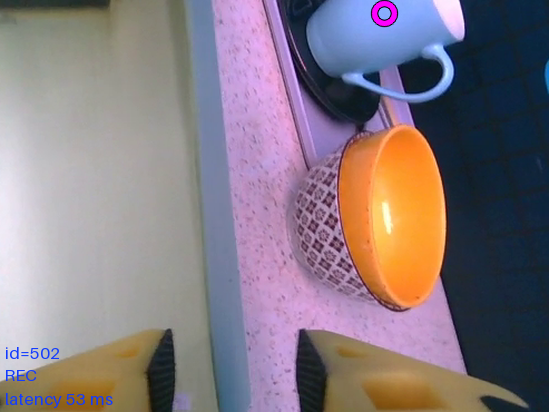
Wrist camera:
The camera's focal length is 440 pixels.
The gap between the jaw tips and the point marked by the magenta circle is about 29.8 centimeters.
